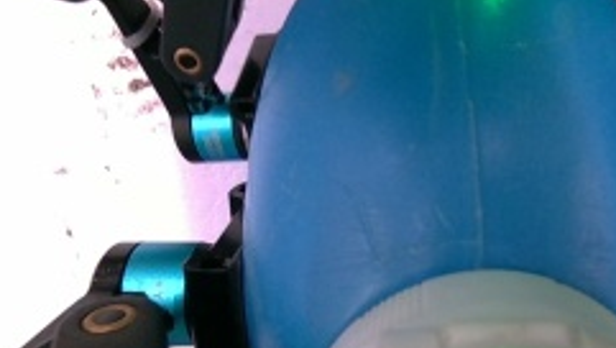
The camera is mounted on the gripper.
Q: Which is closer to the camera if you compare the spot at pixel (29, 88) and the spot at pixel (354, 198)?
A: the spot at pixel (354, 198)
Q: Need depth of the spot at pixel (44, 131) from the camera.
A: About 28.6 cm.
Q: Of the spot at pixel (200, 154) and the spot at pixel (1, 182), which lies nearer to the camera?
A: I'd say the spot at pixel (200, 154).
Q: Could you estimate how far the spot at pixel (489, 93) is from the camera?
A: It's 5.9 cm away.
